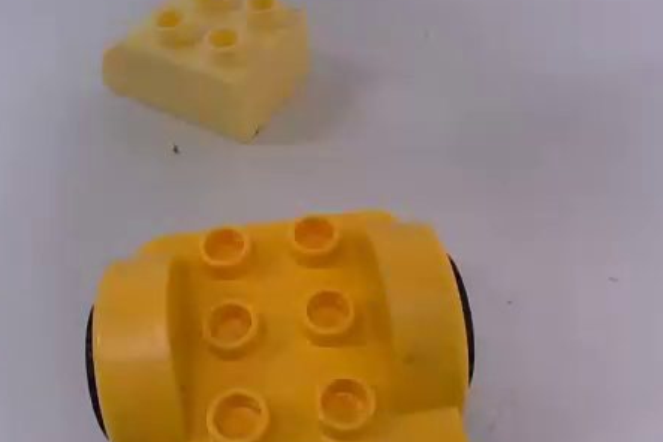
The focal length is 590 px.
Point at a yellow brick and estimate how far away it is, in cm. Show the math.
Location: (205, 62)
Edges: (144, 24), (301, 86)
Span in the image = √((301 − 144)² + (86 − 24)²) = 169 px
Real span ≈ 4.4 cm
Distance from the camera = focal length × real span ÷ span in the image = 590 × 4.4 ÷ 169 = 15.4 cm
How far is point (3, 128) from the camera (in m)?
0.161
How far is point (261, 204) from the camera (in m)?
0.142
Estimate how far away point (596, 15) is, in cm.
17.8
